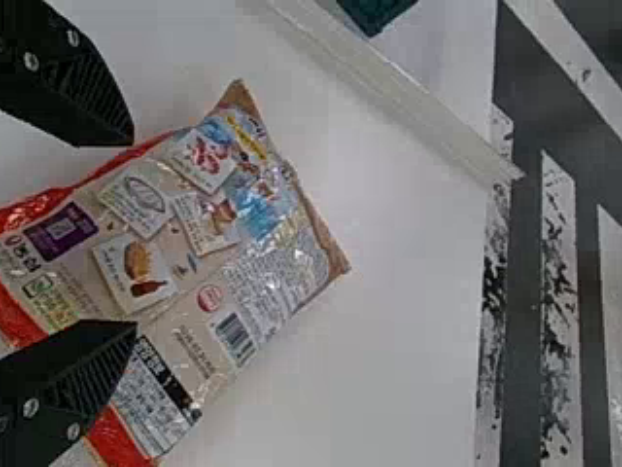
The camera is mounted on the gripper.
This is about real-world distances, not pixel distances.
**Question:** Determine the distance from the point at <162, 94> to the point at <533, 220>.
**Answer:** Straight line: 2393 millimeters.

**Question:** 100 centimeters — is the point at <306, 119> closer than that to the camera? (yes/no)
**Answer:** Yes.

